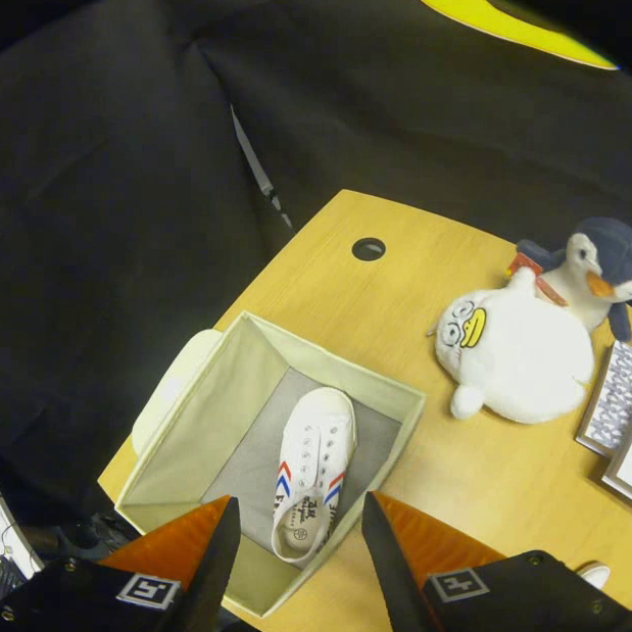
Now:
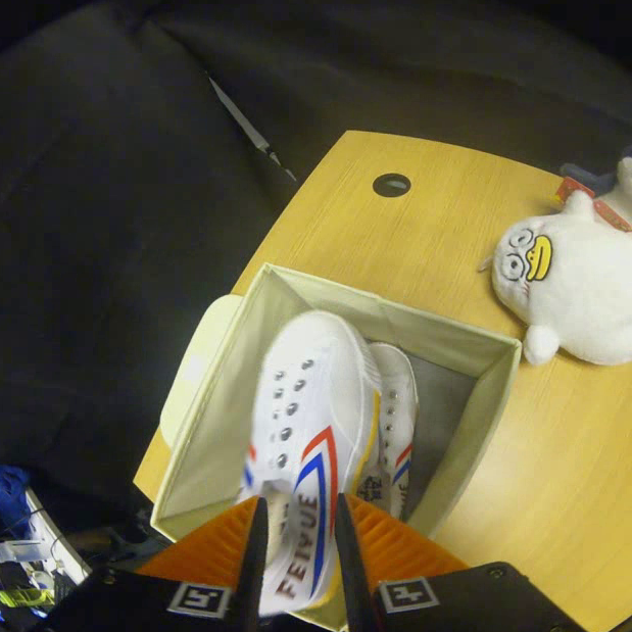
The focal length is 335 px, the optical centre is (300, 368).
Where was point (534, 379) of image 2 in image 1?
[460, 430]
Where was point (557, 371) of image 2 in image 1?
[482, 425]
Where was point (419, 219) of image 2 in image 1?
[385, 283]
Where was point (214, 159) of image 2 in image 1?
[222, 197]
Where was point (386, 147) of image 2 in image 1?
[372, 211]
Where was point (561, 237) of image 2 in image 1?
[496, 310]
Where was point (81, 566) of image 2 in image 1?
[30, 555]
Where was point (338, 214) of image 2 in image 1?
[317, 270]
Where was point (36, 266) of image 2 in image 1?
[44, 270]
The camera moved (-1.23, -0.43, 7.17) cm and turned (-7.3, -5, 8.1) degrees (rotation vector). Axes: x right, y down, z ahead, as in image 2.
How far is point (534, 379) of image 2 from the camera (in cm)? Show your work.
In image 1: (460, 430)
Lens distortion: too large to triangulate
Estimated depth ≈ 30.1 cm
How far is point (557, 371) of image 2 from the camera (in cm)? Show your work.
In image 1: (482, 425)
Lens distortion: too large to triangulate
Estimated depth ≈ 29.0 cm
